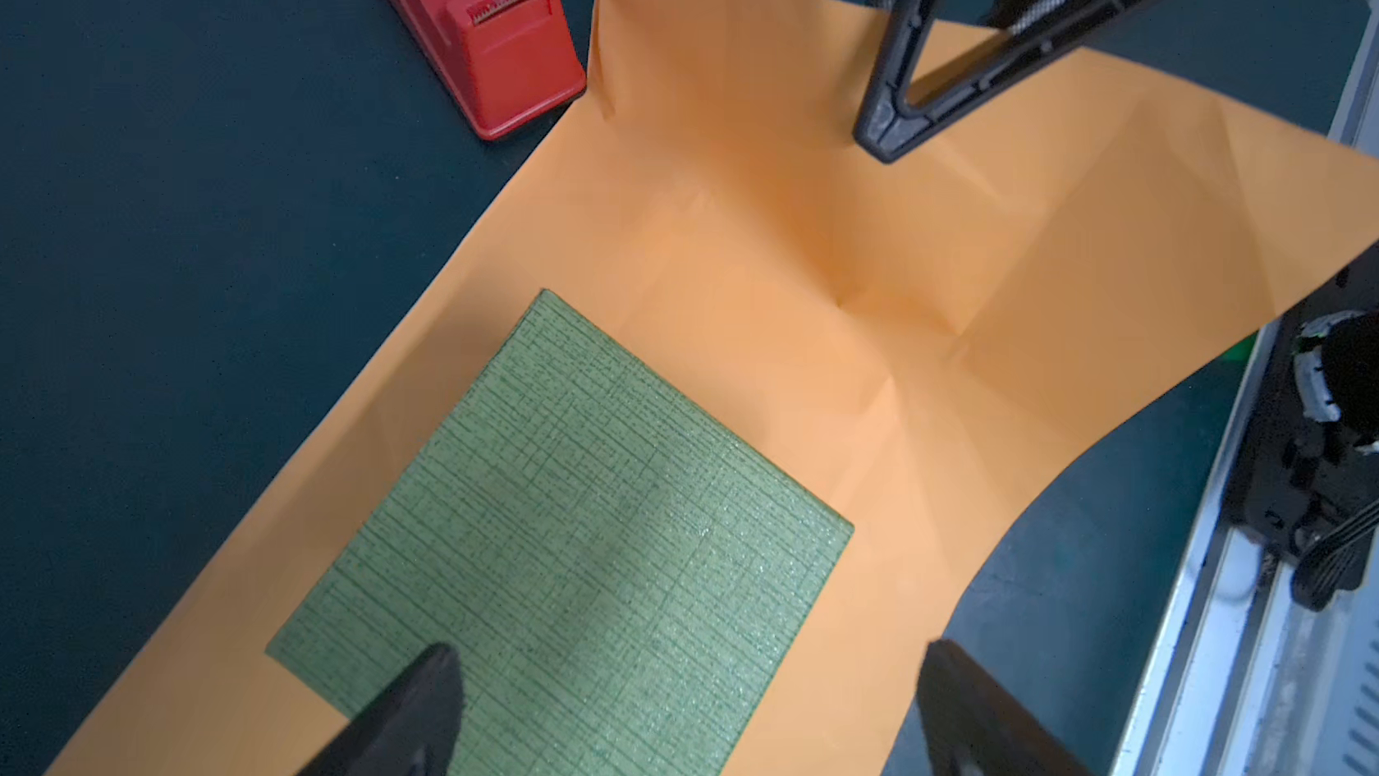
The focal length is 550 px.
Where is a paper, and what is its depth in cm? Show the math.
Pixel: (585, 538)
Endpoints: (404, 473), (740, 733)
Size in pixels = √((740 - 404)² + (733 - 473)²) = 425 px
Physical size ≈ 12.7 cm
Depth = focal length × physical size / size in pixels = 550 × 12.7 / 425 = 16.4 cm
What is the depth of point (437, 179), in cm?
26.6
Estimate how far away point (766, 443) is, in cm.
25.7
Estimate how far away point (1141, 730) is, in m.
0.255
